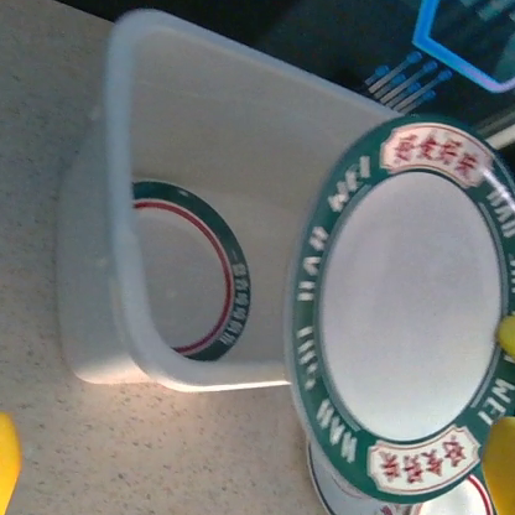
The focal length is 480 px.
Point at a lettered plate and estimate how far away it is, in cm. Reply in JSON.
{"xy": [417, 254], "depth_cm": 24.4}
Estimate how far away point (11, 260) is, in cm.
37.1
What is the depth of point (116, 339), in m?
0.262
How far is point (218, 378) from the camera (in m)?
0.242
